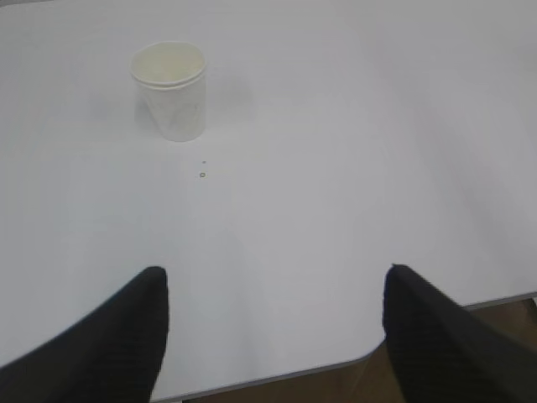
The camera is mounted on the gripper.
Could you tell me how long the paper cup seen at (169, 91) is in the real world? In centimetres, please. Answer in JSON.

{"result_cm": 10.3}

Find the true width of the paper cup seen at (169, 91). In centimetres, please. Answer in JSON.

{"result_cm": 6.7}

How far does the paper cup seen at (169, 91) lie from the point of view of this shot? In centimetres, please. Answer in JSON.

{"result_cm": 40.4}

